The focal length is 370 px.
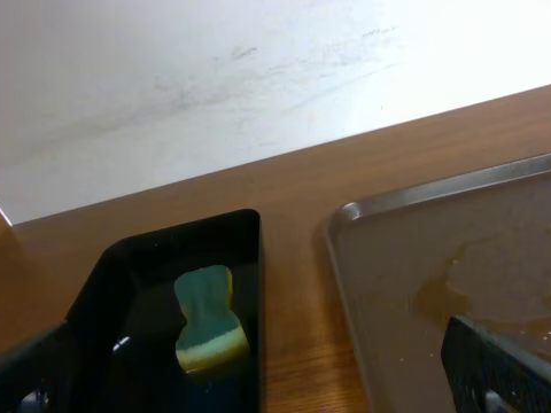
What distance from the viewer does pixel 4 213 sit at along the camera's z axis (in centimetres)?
66.7

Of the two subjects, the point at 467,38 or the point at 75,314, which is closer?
the point at 75,314

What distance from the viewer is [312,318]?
313mm

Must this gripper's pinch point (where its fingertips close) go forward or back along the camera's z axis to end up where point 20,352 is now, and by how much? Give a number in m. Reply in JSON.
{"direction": "back", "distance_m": 0.022}

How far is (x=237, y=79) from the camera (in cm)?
55.4

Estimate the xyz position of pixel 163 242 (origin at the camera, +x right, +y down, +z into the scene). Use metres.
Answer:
(-0.123, 0.040, 0.404)

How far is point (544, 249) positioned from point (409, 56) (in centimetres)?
34.7

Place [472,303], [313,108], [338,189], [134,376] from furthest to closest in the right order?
1. [313,108]
2. [338,189]
3. [134,376]
4. [472,303]

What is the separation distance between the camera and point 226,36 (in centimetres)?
52.4

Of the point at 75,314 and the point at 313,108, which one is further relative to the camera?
the point at 313,108

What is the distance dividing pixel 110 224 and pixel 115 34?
10.96 inches

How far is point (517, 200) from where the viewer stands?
36.8 centimetres

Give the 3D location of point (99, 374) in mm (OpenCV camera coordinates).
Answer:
(-155, 148, 319)

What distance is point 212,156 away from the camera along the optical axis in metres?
0.617

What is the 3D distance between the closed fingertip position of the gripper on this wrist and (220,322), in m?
0.213

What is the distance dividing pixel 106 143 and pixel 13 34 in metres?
0.194

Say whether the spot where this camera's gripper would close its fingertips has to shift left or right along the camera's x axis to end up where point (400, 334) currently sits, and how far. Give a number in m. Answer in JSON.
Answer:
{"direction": "right", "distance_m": 0.096}

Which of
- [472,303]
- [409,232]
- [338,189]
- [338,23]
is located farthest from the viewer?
[338,23]

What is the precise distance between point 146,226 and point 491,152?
46.3 cm

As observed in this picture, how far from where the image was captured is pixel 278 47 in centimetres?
53.3

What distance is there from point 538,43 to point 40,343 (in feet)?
2.229

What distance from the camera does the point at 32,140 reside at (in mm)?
598

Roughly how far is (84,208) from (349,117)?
19.11 inches

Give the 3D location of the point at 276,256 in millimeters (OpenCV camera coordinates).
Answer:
(0, 53, 397)

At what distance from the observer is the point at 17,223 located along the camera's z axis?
67.7 centimetres

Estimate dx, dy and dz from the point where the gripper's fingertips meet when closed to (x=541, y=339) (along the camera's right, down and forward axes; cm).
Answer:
(17.7, 5.3, 15.1)
